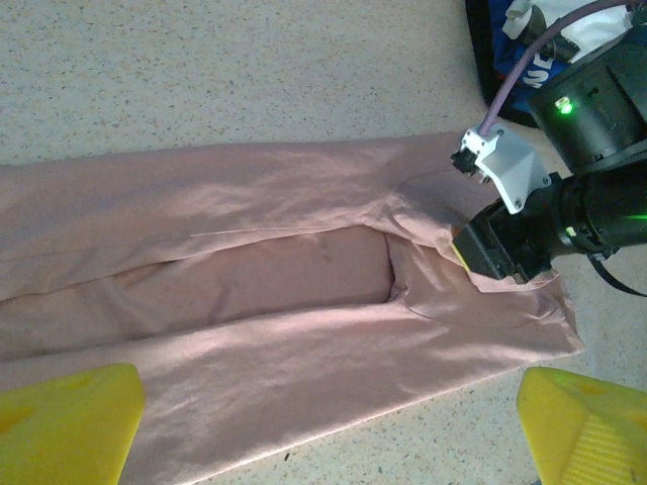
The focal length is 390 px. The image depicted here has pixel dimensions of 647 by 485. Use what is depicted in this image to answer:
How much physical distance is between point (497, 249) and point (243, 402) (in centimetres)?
23.2

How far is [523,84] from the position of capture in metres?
0.514

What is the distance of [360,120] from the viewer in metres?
0.436

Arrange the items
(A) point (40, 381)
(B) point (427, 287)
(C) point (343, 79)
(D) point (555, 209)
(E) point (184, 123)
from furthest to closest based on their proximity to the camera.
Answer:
(C) point (343, 79) > (B) point (427, 287) > (E) point (184, 123) > (D) point (555, 209) > (A) point (40, 381)

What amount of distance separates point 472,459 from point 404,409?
3.32 inches

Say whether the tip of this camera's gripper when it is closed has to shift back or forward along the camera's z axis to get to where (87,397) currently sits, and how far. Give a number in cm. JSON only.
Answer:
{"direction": "back", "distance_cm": 1.9}

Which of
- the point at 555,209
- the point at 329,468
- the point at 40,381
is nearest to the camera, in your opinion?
the point at 40,381

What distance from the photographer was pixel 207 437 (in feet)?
0.906

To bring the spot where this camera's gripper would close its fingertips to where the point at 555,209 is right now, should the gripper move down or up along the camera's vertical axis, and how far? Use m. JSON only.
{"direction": "up", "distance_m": 0.058}

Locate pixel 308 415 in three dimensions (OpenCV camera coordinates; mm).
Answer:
(-12, 137, 309)

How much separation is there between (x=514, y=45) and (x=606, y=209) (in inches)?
12.37

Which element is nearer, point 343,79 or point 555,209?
point 555,209

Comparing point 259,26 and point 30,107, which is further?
point 259,26

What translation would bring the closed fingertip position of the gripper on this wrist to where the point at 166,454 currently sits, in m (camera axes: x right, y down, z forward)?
(-0.108, 0.109, 0.170)

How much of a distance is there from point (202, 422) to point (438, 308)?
0.785 ft

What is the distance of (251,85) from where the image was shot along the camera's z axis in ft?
1.277

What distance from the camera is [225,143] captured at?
14.09 inches

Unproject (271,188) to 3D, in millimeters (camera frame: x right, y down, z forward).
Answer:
(-48, -49, 361)

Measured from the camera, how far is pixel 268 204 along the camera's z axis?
354 millimetres

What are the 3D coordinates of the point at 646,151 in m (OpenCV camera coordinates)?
(0.182, -0.051, 0.220)

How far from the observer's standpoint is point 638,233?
9.58 inches

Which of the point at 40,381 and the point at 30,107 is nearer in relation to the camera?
the point at 40,381

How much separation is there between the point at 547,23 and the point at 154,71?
1.402ft

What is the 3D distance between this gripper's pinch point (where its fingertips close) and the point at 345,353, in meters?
0.254

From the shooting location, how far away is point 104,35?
1.119ft

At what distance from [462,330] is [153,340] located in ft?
0.940

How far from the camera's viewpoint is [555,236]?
287 mm
